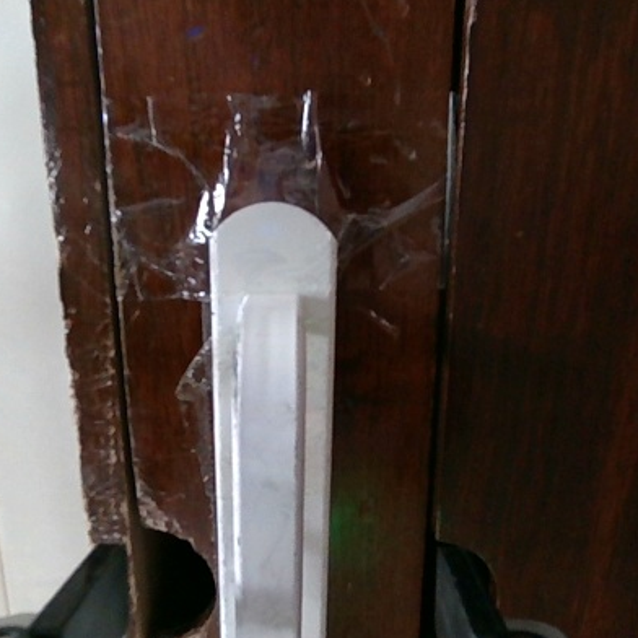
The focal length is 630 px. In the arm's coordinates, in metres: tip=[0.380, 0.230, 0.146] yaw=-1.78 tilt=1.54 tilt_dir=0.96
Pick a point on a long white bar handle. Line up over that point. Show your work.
Long white bar handle: pixel (274, 253)
Spot straight below the gripper: (274, 533)
Offset right in the picture ≈ 0.031 m
Offset up in the picture ≈ 0.065 m
Picture right, in the arm's axes = (cos(yaw), sin(yaw)) = (cos(-1.78), sin(-1.78)) = (-0.208, -0.978)
Picture up, in the arm's axes = (-sin(yaw), cos(yaw)) = (0.978, -0.208)
Move = offset right · picture right + offset up · picture up = 0.031 · (-0.208, -0.978) + 0.065 · (0.978, -0.208) = (0.057, -0.044) m
Goal = tip + move = (0.380, 0.230) + (0.057, -0.044) = (0.437, 0.186) m
Distance to move = √(0.057² + (-0.044)²) = 0.072 m
Already lined up (within 0.02 m)? 0.072 ≥ 0.02, so no
